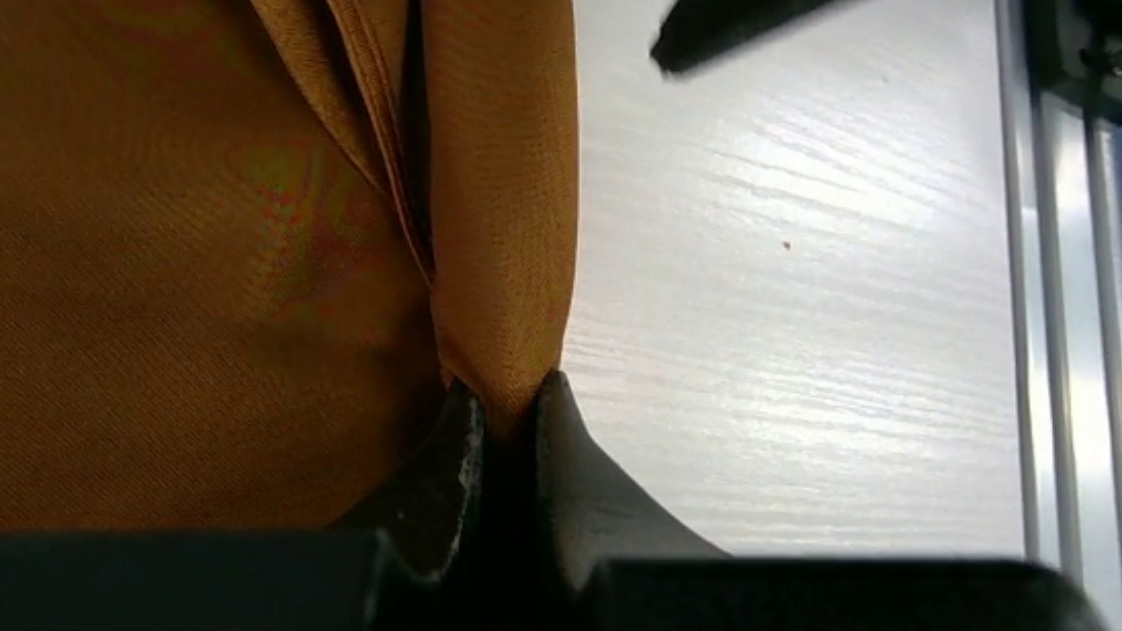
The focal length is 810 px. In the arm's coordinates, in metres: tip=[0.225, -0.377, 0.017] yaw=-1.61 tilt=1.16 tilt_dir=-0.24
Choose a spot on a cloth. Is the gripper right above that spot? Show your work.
Cloth: at (213, 171)
Where the gripper would land: (510, 392)
Gap right in the image ≈ -0.054 m
Gap up in the image ≈ 0.037 m
Image right, in the arm's axes = (cos(yaw), sin(yaw)) = (cos(-1.61), sin(-1.61)) = (-0.039, -0.999)
Image up, in the arm's axes = (-sin(yaw), cos(yaw)) = (0.999, -0.039)
Move = gap right * image right + gap up * image up = -0.054 * (-0.039, -0.999) + 0.037 * (0.999, -0.039) = (0.039, 0.053) m
Target = tip + move = (0.225, -0.377) + (0.039, 0.053) = (0.264, -0.324) m
Distance to move = sqrt(0.039^2 + 0.053^2) = 0.066 m
Lined up (within 0.02 m)? 0.066 >= 0.02, so no
